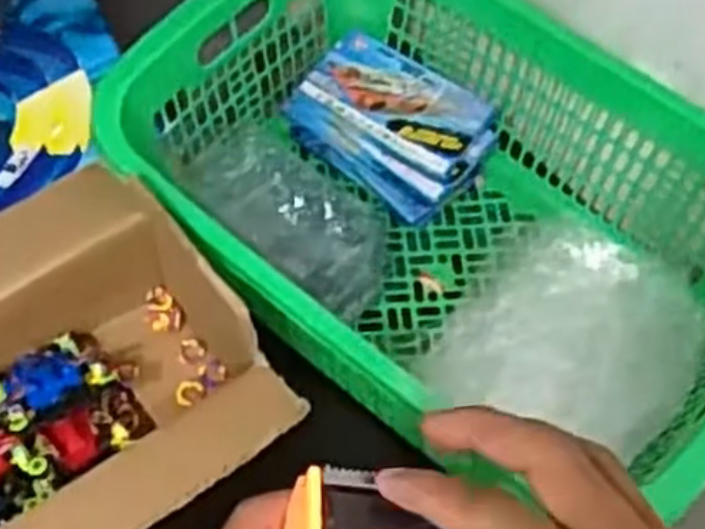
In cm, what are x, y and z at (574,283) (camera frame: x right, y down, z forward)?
(19.7, 1.7, 92.3)

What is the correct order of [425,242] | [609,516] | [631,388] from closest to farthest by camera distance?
[609,516] < [631,388] < [425,242]

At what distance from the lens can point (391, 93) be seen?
98.9cm

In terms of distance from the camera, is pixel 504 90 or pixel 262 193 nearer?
pixel 262 193

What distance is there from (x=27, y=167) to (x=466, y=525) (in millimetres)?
762

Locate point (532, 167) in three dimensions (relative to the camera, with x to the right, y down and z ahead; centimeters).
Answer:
(18.1, -9.7, 104.5)

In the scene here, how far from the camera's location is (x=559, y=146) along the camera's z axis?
1024 mm

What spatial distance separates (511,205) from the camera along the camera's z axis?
1.036 m

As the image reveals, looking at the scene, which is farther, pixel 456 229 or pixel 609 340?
pixel 456 229

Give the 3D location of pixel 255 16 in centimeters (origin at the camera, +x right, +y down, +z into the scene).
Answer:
(-8.8, -22.5, 94.1)

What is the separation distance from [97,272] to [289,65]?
280 millimetres

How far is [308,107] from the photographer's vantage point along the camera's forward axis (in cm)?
99.9

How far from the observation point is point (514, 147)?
1.043 meters

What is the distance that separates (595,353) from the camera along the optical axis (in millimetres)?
888

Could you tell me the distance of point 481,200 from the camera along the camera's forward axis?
40.14 inches

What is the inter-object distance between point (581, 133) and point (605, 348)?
0.226 m

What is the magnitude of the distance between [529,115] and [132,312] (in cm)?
43.6

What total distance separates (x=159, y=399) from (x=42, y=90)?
12.47 inches

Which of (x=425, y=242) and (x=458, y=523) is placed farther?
(x=425, y=242)

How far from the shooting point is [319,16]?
39.30 inches

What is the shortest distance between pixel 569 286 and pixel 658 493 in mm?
233

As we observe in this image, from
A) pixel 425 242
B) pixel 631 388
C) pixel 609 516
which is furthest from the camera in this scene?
pixel 425 242

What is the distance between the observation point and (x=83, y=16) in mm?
972
